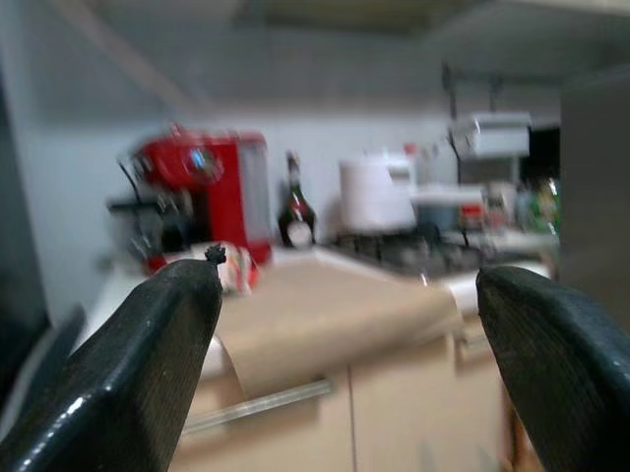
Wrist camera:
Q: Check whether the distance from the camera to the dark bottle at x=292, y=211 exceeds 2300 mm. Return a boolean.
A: False
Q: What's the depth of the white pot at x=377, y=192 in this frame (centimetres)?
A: About 91.2 cm from the camera.
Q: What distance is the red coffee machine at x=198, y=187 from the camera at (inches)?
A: I'd say 31.6 in.
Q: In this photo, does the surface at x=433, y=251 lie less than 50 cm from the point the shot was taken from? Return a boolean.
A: False
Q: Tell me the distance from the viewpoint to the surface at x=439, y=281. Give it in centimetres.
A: That's 66.7 cm.
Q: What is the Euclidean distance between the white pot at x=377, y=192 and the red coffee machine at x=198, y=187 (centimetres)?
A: It comes to 38.9 cm.
